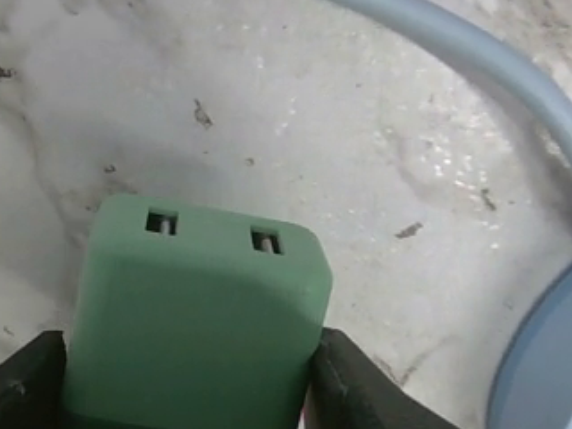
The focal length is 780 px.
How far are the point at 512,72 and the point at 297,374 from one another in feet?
0.27

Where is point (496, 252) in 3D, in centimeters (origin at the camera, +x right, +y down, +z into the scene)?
(4.9, 0.9, 18.8)

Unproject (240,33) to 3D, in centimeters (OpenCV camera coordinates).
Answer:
(-1.0, -3.6, 15.8)

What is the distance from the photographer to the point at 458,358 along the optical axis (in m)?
0.20

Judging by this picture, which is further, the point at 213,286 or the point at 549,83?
the point at 549,83

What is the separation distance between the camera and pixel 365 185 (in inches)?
6.88

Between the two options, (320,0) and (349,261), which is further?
(349,261)

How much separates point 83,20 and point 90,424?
7.7 cm

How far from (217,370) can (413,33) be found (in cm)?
8.2

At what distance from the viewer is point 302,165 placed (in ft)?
0.56

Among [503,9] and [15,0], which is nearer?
[15,0]

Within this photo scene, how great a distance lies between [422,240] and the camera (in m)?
0.18

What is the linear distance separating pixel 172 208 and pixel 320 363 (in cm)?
3.7

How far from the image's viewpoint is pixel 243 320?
0.12m

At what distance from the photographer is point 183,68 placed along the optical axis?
157 mm

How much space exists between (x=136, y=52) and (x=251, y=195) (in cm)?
3.9

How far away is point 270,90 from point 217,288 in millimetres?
58

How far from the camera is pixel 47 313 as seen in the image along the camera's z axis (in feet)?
0.55

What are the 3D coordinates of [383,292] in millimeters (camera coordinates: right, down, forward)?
(23, 18, 185)

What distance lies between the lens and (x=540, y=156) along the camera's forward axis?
0.599ft

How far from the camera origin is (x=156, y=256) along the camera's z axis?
0.12 m

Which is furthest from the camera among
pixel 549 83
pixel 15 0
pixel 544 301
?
pixel 544 301

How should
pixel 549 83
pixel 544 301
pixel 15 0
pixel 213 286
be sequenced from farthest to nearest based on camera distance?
pixel 544 301, pixel 549 83, pixel 15 0, pixel 213 286
